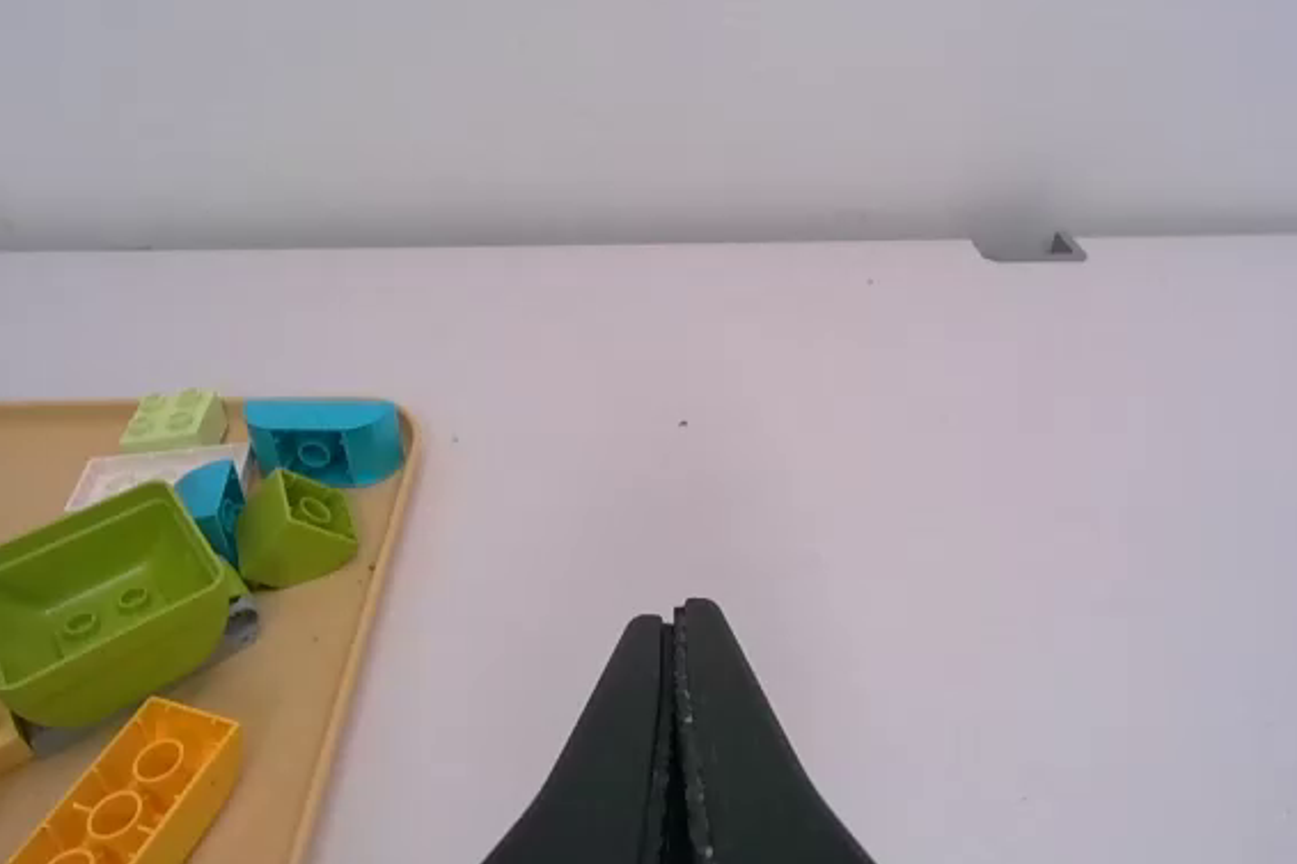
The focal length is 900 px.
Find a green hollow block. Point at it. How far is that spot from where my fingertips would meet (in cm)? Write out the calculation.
Where the fingertips would meet: at (674, 656), depth ≈ 9.5 cm
Green hollow block: at (296, 530), depth ≈ 32.4 cm
Forward = object depth - fingertip depth = 32.4 - 9.5 = 22.9 cm
Right of the fingertips ≈ -13.6 cm
Down from the fingertips ≈ 3.8 cm
Total distance = √(forward² + right² + down²) = √(22.9² + (-13.6)² + 3.8²) = 26.9 cm
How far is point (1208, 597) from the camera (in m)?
0.332
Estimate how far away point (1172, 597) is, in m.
0.332
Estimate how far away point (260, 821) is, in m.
0.259
